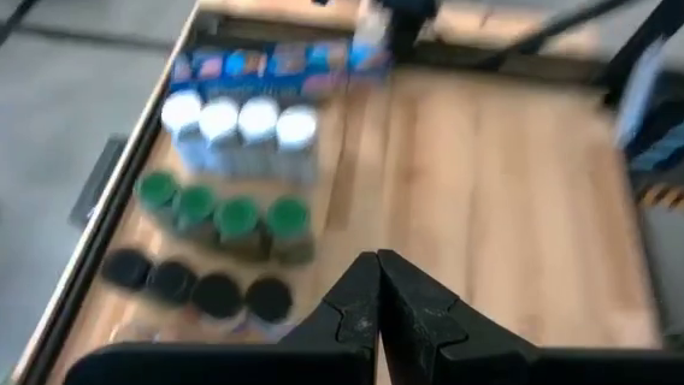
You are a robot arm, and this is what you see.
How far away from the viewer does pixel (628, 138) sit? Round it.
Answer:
64 centimeters or so.
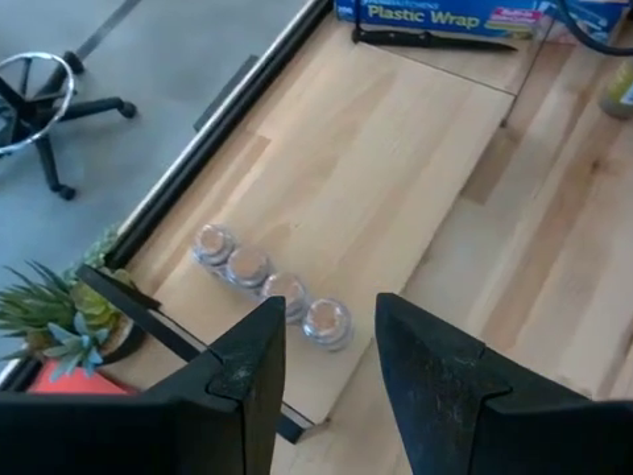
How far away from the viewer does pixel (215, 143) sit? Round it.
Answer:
55 centimeters or so.
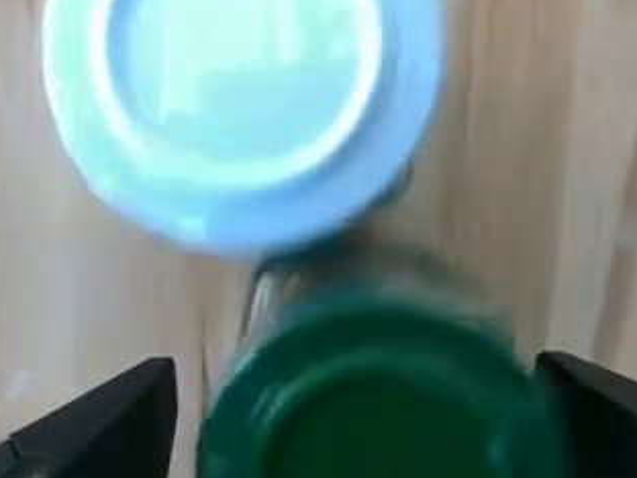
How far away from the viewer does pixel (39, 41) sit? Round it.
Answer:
18 centimeters or so.
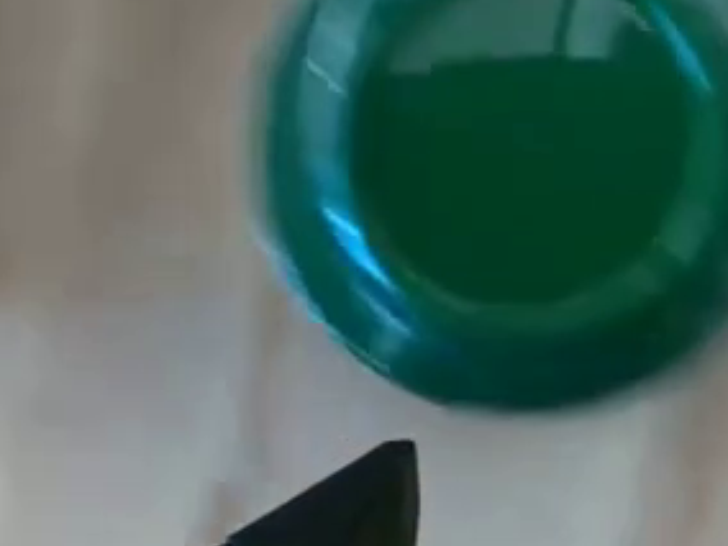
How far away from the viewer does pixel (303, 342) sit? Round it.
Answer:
18 centimeters or so.
